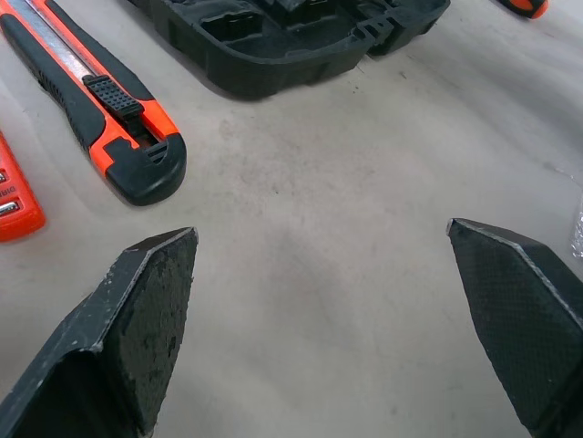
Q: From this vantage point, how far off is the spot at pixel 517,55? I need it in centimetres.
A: 35.4
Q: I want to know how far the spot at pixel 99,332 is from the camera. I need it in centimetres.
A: 5.6
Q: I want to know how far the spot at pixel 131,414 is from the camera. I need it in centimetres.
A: 6.3
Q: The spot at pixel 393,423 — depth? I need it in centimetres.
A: 12.9
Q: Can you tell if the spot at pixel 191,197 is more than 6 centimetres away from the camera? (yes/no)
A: yes
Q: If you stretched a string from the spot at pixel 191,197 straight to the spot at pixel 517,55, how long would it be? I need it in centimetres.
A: 36.7
